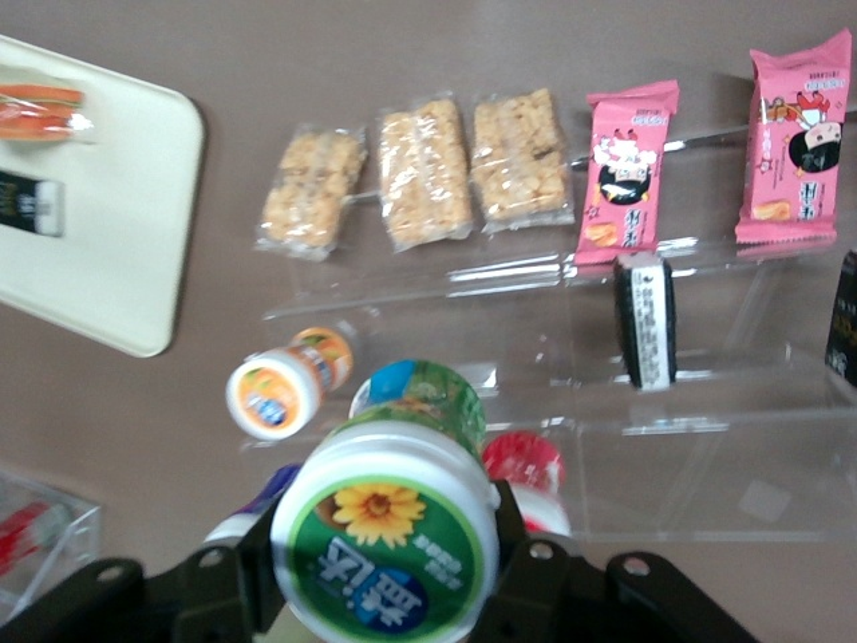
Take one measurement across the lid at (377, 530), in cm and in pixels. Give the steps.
True size: about 5.1 cm
Edges: (272, 529), (496, 532)
Size in pixels = sqrt((496 - 272)^2 + (532 - 529)^2) = 224 px
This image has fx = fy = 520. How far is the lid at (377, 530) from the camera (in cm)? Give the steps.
Distance from the camera = focal length * true size / size in pixels = 520 * 5.1 / 224 = 11.8 cm
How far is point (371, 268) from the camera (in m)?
0.466
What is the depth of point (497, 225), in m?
0.386
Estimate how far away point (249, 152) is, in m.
0.468
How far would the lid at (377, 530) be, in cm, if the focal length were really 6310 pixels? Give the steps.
Distance from the camera = focal length * true size / size in pixels = 6310 * 5.1 / 224 = 143.7 cm
